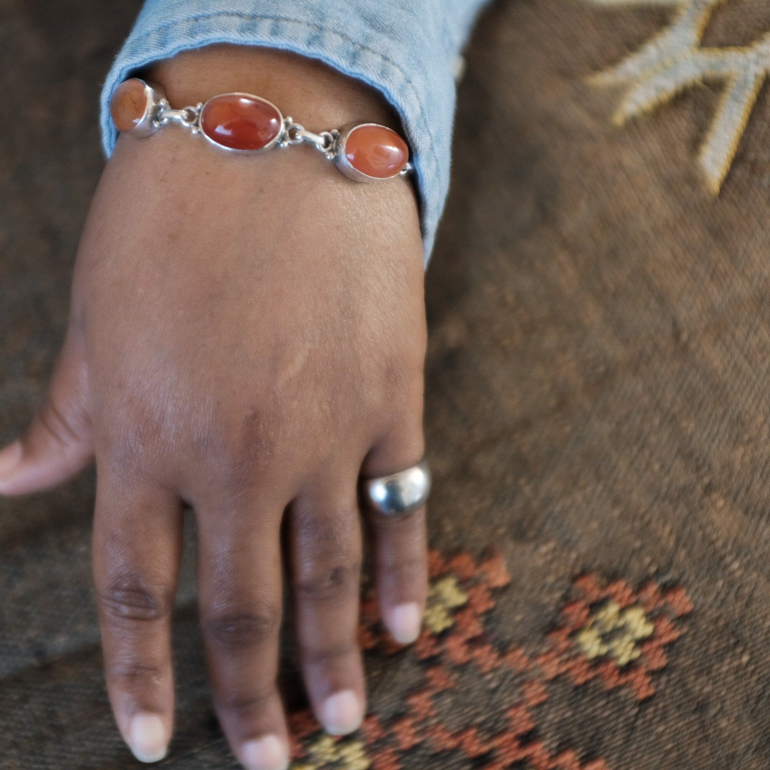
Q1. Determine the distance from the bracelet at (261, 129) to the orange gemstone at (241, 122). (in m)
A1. about 0.005 m

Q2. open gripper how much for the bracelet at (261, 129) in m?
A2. about 0.012 m

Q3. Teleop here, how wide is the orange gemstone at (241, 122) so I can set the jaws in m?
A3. about 0.012 m

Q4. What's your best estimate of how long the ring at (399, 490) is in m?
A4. about 0.016 m

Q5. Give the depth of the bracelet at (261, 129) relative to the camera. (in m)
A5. about 0.274 m

